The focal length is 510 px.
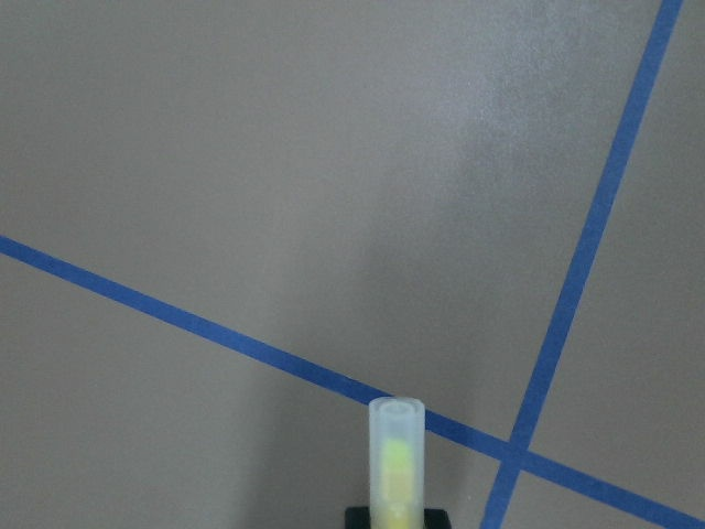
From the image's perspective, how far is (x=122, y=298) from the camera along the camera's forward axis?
0.981 feet

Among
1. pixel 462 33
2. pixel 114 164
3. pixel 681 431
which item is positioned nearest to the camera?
pixel 681 431

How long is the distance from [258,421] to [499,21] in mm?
259

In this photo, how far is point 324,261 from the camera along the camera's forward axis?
284 mm

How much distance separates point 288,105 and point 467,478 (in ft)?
0.746

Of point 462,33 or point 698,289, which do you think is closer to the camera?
point 698,289

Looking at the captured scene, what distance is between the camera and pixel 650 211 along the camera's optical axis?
0.858ft

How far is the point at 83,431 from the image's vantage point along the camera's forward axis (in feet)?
0.965

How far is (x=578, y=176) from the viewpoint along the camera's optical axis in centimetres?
26.8

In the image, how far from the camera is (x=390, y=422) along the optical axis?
146 mm

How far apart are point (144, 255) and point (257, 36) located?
146mm

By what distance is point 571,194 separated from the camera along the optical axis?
268 mm

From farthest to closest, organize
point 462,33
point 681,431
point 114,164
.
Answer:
point 114,164, point 462,33, point 681,431

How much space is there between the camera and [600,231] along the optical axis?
0.264 metres

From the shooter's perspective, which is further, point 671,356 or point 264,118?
point 264,118

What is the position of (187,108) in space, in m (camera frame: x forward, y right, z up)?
(0.305, -0.099, 0.092)

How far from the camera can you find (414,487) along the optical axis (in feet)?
0.475

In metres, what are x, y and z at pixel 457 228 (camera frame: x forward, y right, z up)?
(0.275, 0.057, 0.018)

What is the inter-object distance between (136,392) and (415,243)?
181 mm

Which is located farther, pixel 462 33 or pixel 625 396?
pixel 462 33

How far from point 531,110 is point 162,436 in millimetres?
273

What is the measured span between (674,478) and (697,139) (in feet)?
0.562

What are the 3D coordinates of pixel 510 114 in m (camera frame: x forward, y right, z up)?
(0.276, 0.086, 0.081)
